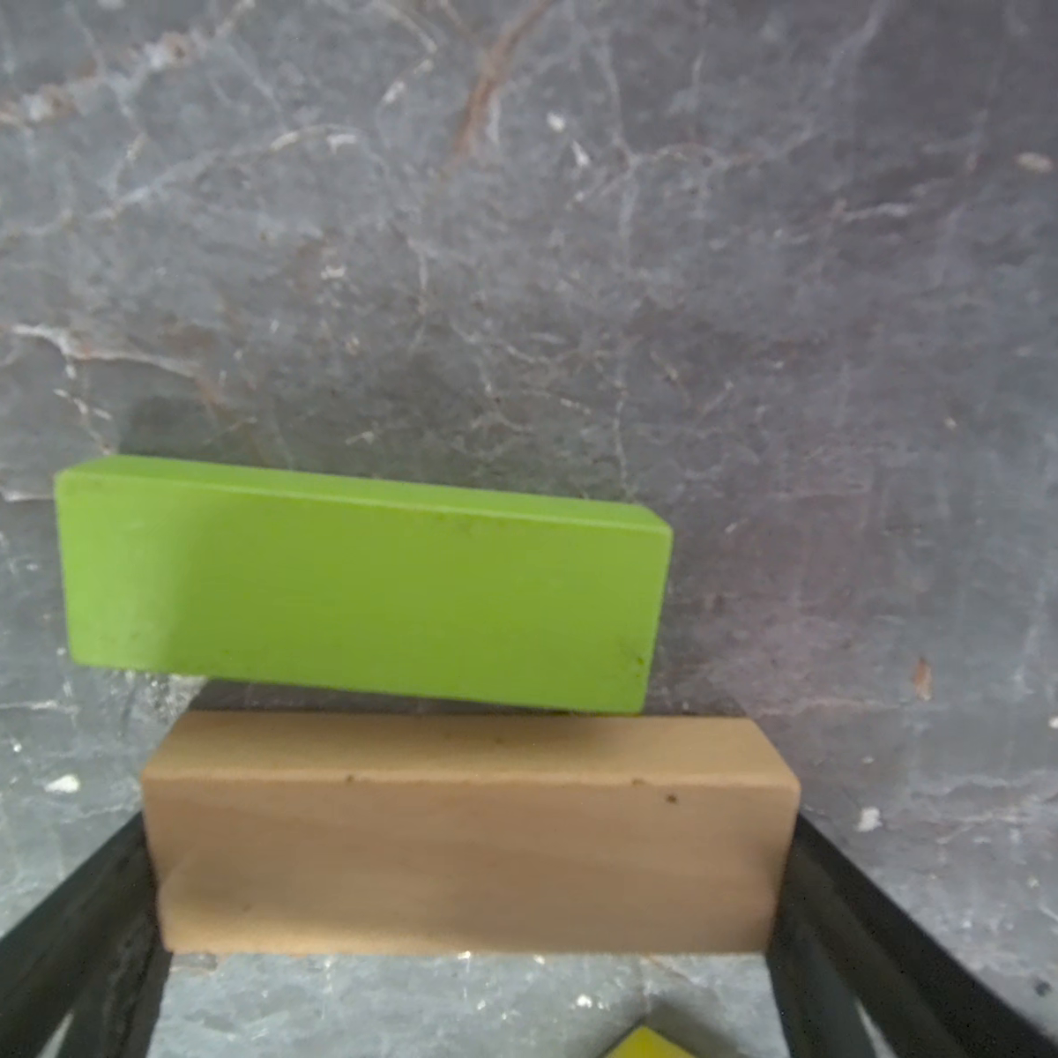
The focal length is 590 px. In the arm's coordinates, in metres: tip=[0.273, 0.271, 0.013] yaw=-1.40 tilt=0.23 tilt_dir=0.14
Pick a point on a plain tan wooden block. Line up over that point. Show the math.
Plain tan wooden block: at (466, 832)
Going straight down, the gripper lands at: (472, 850)
Error right in the image: about -0.001 m
Error up in the image: about 0.010 m
Image right, in the arm's axes = (cos(yaw), sin(yaw)) = (cos(-1.40), sin(-1.40)) = (0.170, -0.985)
Image up, in the arm's axes = (-sin(yaw), cos(yaw)) = (0.985, 0.170)
Move = error right * image right + error up * image up = -0.001 * (0.170, -0.985) + 0.010 * (0.985, 0.170) = (0.010, 0.003) m
New position = tip + move = (0.273, 0.271) + (0.010, 0.003) = (0.283, 0.274) m
Distance to move = sqrt(0.010^2 + 0.003^2) = 0.010 m
Lined up before moving (within 0.02 m)? 0.010 < 0.02, so yes
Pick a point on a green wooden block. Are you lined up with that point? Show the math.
Green wooden block: at (360, 587)
Going straight down, the gripper lands at: (472, 850)
Error right in the image: about -0.016 m
Error up in the image: about 0.045 m
Image right, in the arm's axes = (cos(yaw), sin(yaw)) = (cos(-1.40), sin(-1.40)) = (0.170, -0.985)
Image up, in the arm's axes = (-sin(yaw), cos(yaw)) = (0.985, 0.170)
Move = error right * image right + error up * image up = -0.016 * (0.170, -0.985) + 0.045 * (0.985, 0.170) = (0.042, 0.023) m
New position = tip + move = (0.273, 0.271) + (0.042, 0.023) = (0.315, 0.294) m
Distance to move = sqrt(0.042^2 + 0.023^2) = 0.048 m
Lined up (within 0.02 m)? 0.048 >= 0.02, so no
